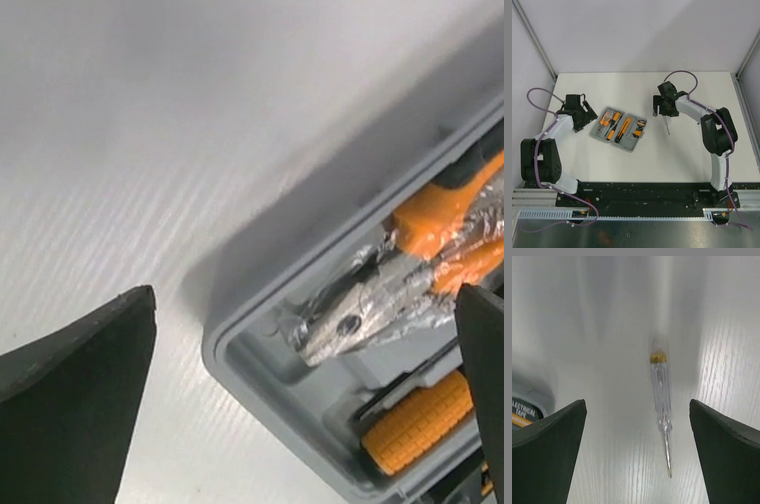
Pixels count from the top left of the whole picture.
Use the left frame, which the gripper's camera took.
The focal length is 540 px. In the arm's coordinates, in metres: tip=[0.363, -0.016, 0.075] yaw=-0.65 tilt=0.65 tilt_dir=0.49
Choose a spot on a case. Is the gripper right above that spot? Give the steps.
Case: at (278, 359)
Spot straight below the gripper: (251, 236)
Error right in the picture ≈ 0.008 m
Error up in the picture ≈ -0.052 m
Picture right, in the arm's axes = (cos(yaw), sin(yaw)) = (cos(-0.65), sin(-0.65)) = (0.796, -0.605)
Picture up, in the arm's axes = (-sin(yaw), cos(yaw)) = (0.605, 0.796)
Move = error right × picture right + error up × picture up = 0.008 × (0.796, -0.605) + (-0.052) × (0.605, 0.796) = (-0.025, -0.046) m
Goal = tip + move = (0.363, -0.016) + (-0.025, -0.046) = (0.338, -0.062) m
Length of the move = √((-0.025)² + (-0.046)²) = 0.052 m
Lined up (within 0.02 m)? 0.052 ≥ 0.02, so no
